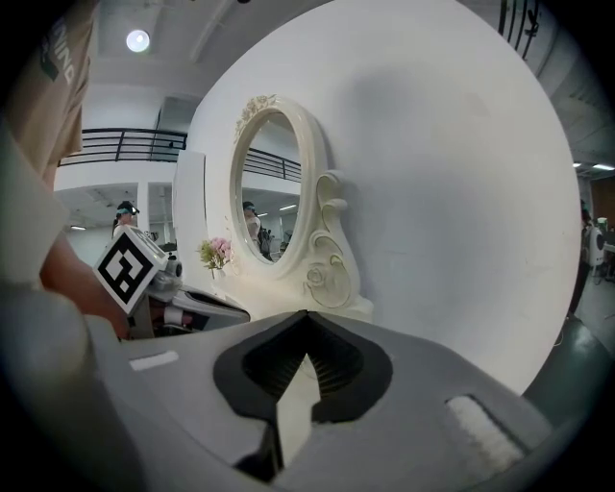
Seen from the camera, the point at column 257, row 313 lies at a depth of 36.6 cm.
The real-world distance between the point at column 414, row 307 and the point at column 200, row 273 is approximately 148.7 cm.
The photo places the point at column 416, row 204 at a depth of 23.6 cm.
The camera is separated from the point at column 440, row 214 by 21.0 cm.
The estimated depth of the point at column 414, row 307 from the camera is 25.5 cm.
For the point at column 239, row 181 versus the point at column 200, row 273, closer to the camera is the point at column 239, row 181.
